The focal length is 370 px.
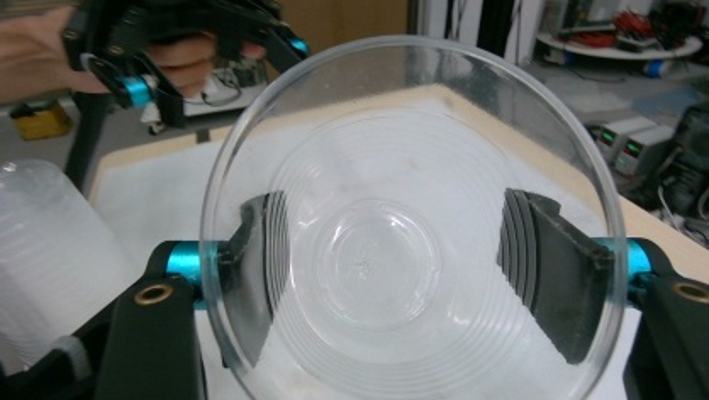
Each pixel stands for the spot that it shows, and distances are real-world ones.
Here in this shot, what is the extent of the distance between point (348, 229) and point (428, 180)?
0.031m

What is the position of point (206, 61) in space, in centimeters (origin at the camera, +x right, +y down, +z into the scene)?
(-10.4, -9.7, 25.8)

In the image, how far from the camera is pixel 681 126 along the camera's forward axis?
1204 mm

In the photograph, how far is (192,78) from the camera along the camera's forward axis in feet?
0.840

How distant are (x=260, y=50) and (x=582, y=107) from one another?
2.279 meters

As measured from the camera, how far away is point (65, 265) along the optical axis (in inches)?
5.91

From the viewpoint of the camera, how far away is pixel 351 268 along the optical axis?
117 mm

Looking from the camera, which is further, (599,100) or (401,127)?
(599,100)

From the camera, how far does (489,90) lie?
0.106 m

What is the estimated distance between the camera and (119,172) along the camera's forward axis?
0.493 m

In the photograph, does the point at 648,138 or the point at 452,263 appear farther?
the point at 648,138

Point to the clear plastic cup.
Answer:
(411, 226)

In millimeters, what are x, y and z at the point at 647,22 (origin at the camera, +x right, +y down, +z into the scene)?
(1759, -1066, 2190)

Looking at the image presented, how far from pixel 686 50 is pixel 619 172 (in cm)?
135.1

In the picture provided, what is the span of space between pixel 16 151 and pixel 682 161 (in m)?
3.141

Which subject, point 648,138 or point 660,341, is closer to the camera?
point 660,341

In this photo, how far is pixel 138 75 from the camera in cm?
19.3

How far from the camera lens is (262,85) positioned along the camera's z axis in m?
2.391
